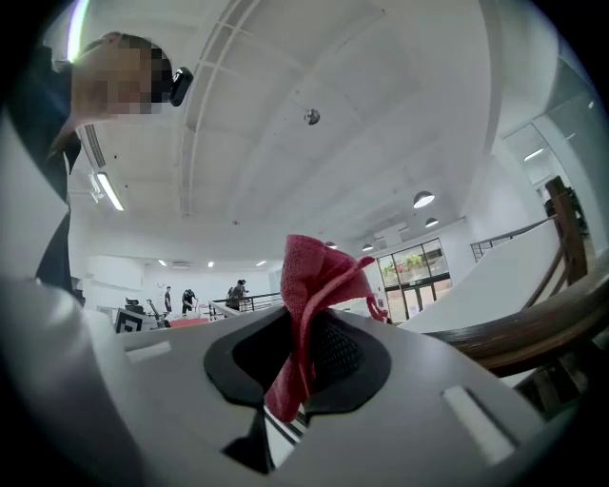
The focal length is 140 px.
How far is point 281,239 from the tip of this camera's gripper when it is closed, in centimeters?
467.7

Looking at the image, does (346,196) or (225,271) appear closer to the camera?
(346,196)

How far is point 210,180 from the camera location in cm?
254.4

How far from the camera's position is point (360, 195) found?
3774 millimetres

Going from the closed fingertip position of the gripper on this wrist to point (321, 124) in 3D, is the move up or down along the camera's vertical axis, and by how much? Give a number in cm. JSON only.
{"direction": "up", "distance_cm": 192.9}

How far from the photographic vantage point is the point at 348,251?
635.7 cm

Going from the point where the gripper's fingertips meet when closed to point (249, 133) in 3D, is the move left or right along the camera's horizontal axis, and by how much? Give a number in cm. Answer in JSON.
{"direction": "left", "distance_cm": 86.9}

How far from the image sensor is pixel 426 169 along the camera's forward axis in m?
2.892

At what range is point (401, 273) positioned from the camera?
5.671 metres

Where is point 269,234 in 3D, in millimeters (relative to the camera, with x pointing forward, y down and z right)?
(4530, -110, -1118)

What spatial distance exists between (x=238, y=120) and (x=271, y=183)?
1485mm

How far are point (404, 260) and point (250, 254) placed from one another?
632.5cm

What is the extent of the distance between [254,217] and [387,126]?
12.908 feet

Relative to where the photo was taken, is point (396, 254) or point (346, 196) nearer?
point (346, 196)

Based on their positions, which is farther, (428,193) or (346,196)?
(346,196)

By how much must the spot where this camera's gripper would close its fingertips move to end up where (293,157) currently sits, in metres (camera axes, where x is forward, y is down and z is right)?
(2.419, -1.596, -0.201)

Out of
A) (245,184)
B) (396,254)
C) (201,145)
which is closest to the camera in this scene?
(201,145)

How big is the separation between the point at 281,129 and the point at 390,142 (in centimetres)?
213.7

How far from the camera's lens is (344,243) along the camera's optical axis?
21.262ft

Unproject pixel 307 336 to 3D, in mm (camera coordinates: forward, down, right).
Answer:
(95, 74, 3)

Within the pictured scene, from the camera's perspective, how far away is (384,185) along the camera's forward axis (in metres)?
3.468

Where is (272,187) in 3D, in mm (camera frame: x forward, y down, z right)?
(3153, -1154, -732)

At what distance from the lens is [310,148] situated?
7.922 ft

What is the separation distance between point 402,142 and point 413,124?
0.440 metres

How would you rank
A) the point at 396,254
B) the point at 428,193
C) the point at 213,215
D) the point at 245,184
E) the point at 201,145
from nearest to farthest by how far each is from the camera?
1. the point at 201,145
2. the point at 428,193
3. the point at 245,184
4. the point at 213,215
5. the point at 396,254

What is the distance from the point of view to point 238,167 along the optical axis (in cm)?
247.7

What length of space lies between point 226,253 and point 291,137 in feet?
10.823
